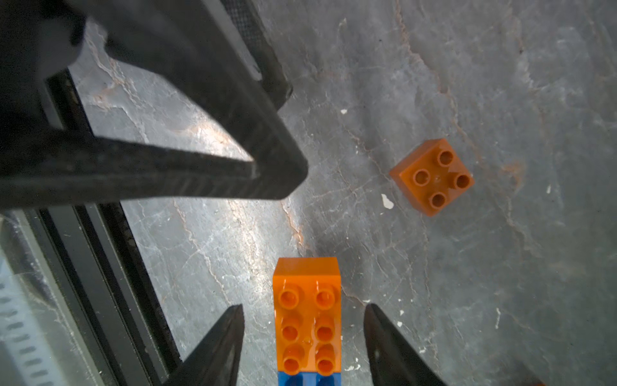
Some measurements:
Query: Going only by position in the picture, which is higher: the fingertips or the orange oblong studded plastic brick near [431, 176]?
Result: The orange oblong studded plastic brick near [431, 176].
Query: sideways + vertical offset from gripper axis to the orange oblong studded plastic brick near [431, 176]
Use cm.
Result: Right: 7.5 cm, up: 3.9 cm.
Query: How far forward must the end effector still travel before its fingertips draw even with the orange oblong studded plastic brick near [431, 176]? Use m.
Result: Approximately 0.055 m.
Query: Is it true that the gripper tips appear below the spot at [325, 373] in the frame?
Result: No.
